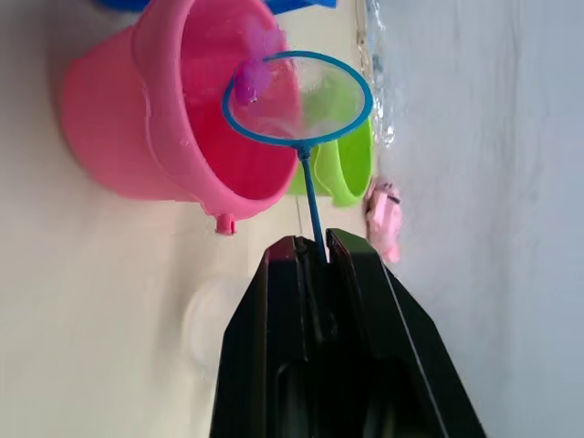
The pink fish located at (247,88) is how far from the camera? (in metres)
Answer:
approximately 0.17m
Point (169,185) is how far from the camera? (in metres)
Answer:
approximately 0.17m
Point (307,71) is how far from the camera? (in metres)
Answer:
approximately 0.19m
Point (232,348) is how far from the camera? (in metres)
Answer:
approximately 0.06m
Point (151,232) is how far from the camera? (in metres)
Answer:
approximately 0.24m
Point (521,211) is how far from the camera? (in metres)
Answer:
approximately 0.71m
